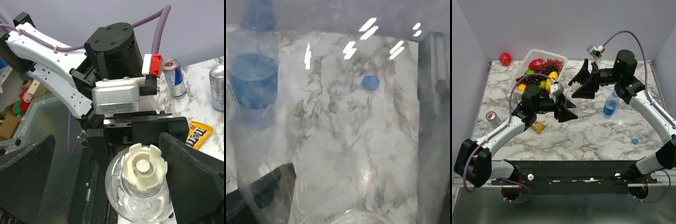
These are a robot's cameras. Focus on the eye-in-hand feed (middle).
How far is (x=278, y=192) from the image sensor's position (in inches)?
4.80

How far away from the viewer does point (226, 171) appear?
38.3 cm

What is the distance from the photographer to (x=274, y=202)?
0.12 meters

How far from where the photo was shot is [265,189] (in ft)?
0.36
